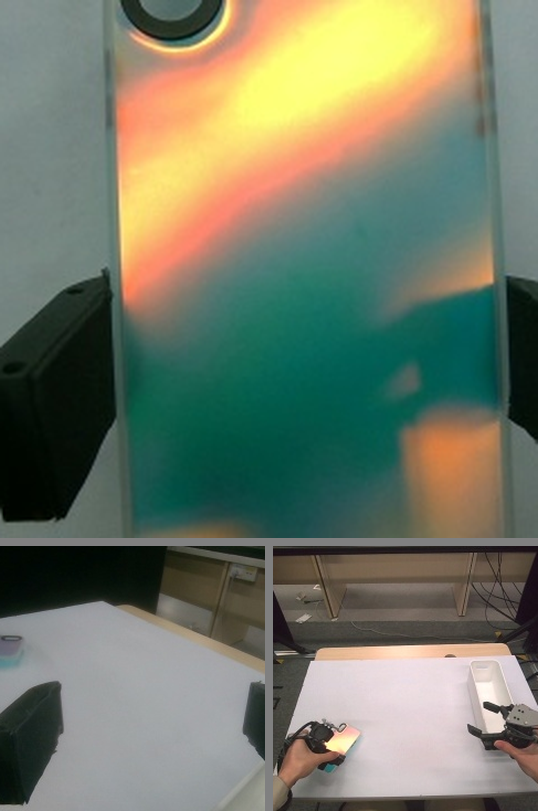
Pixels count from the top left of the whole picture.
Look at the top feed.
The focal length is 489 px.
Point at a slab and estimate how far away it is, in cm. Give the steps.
Position in the image: (303, 278)
Endpoints: (119, 272), (497, 265)
Size in pixels = √((497 - 119)² + (272 - 265)²) = 378 px
True size ≈ 6.4 cm
Depth = focal length · true size / size in pixels = 489 · 6.4 / 378 = 8.3 cm
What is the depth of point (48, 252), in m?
0.114
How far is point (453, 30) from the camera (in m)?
0.084
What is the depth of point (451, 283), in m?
0.081
